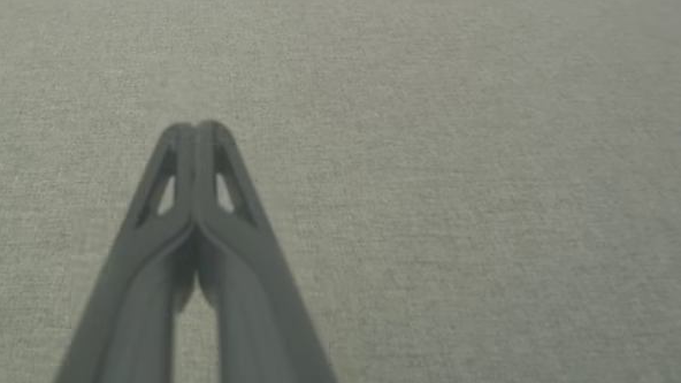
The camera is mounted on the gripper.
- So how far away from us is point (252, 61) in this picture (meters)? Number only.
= 0.328
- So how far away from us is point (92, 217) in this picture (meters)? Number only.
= 0.233
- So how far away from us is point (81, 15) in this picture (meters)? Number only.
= 0.367
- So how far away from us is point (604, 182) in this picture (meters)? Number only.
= 0.281
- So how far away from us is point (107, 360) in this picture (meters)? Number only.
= 0.062
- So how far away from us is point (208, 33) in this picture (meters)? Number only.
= 0.350
